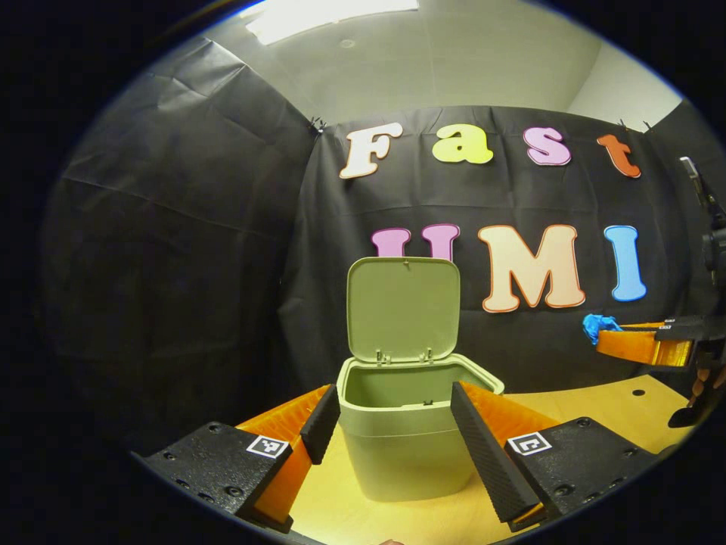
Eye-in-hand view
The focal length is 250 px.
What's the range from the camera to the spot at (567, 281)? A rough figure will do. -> 53 cm
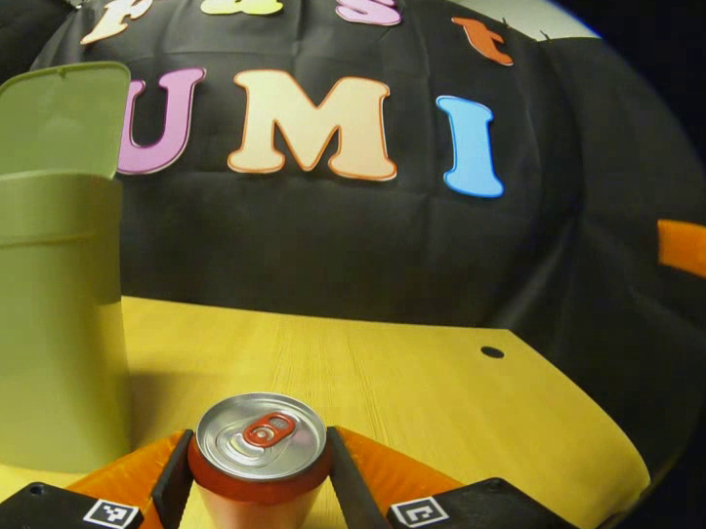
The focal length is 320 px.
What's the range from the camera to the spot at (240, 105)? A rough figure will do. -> 56 cm
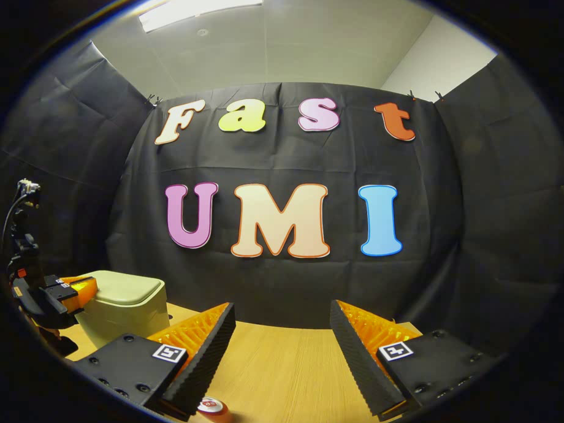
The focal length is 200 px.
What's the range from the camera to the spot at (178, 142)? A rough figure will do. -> 86 cm
